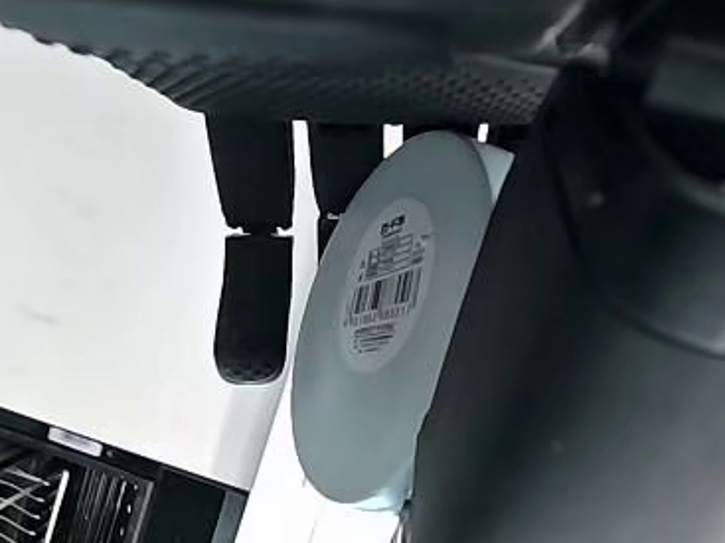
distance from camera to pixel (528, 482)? 55 mm
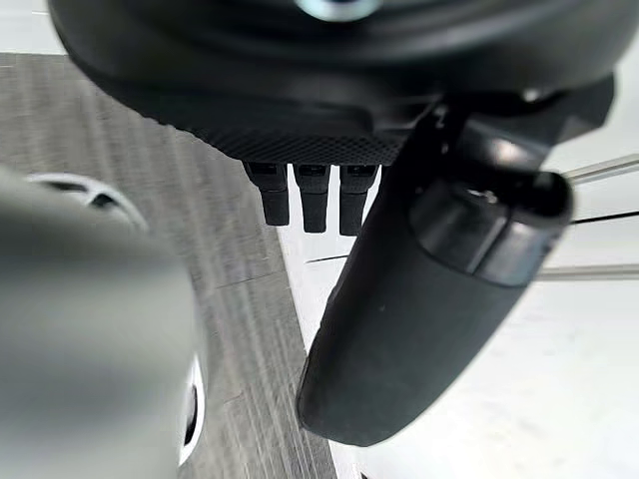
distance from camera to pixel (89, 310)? 112 mm
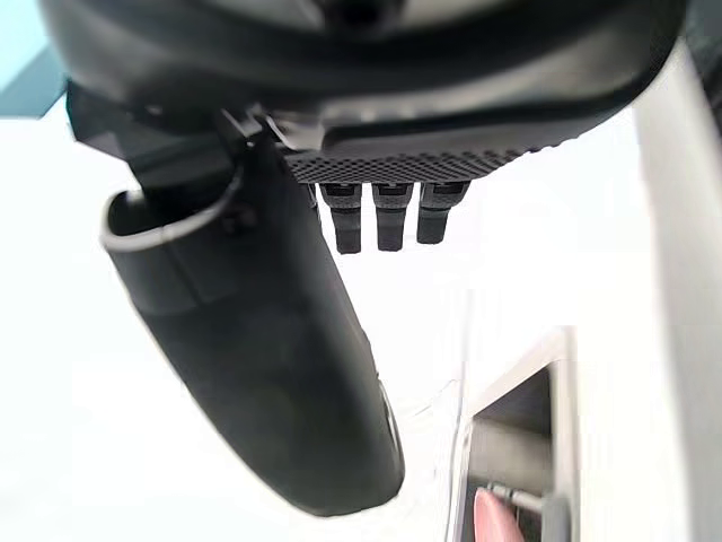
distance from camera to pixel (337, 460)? 70 mm
